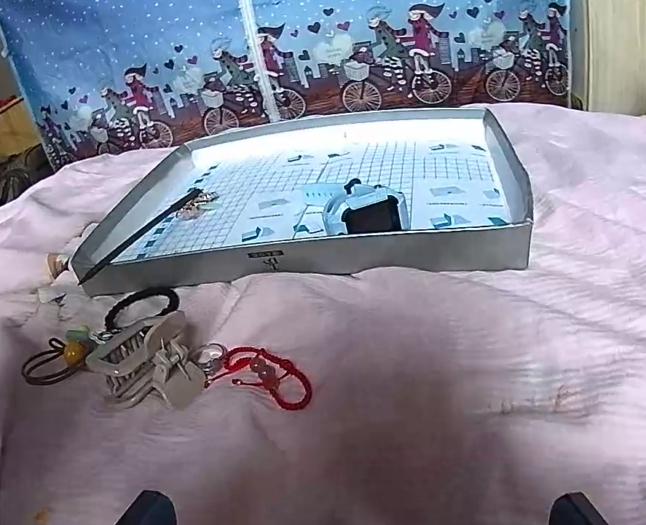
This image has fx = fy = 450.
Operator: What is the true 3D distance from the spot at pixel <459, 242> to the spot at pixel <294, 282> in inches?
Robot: ~4.0 inches
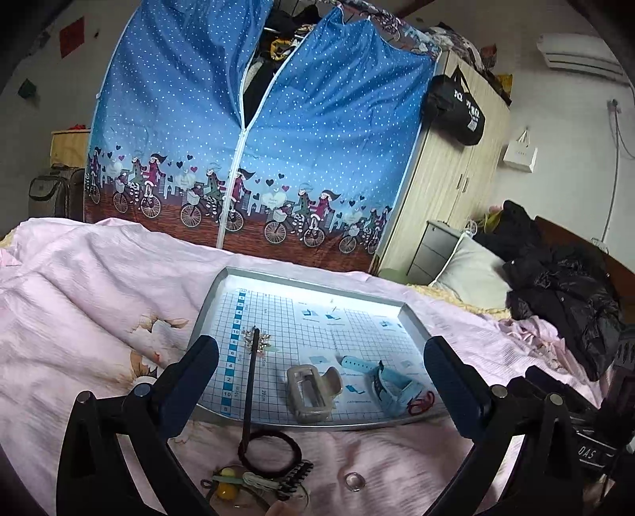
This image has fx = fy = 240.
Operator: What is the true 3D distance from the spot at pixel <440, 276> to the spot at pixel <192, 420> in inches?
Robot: ~36.6 inches
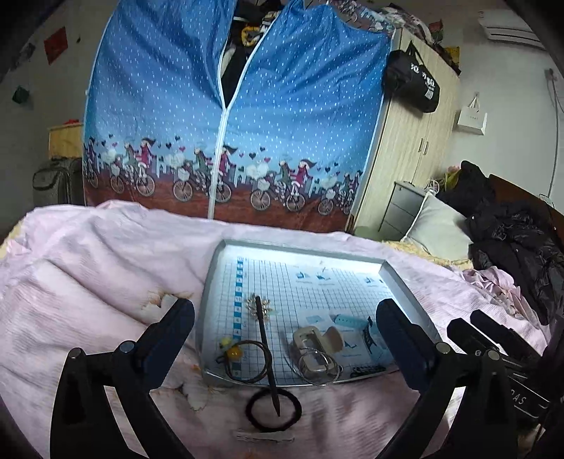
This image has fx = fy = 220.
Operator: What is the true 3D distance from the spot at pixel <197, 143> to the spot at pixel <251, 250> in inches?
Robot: ~26.3 inches
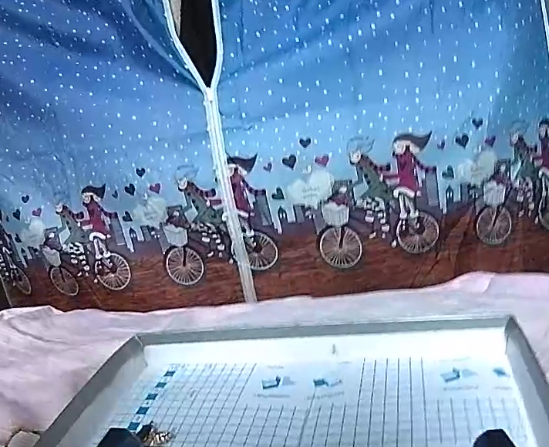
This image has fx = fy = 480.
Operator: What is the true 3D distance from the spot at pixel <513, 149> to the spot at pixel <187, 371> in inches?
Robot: ~33.9 inches
